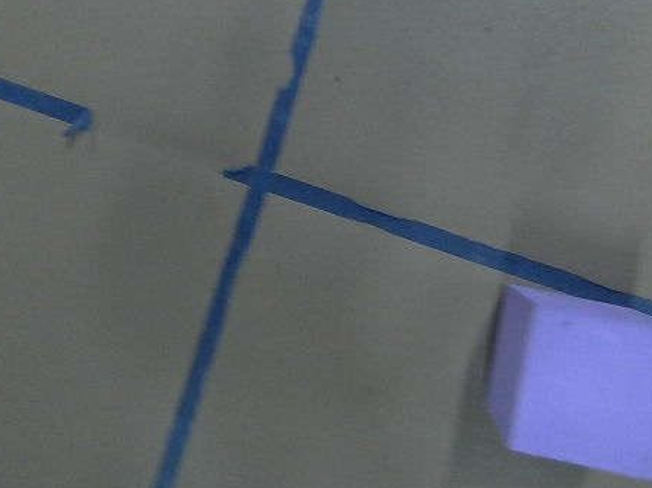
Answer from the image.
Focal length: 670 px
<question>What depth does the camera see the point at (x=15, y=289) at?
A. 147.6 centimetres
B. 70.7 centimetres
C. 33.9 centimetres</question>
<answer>C</answer>
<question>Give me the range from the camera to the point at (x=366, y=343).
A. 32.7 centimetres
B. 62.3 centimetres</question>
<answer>A</answer>
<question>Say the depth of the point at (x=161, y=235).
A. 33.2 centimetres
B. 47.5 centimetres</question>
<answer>A</answer>
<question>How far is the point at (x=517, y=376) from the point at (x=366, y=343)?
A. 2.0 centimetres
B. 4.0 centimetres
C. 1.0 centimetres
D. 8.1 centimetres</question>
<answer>D</answer>
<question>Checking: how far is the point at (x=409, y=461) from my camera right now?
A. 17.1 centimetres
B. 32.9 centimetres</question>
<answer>B</answer>
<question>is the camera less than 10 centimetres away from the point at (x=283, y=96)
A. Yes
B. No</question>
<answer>B</answer>
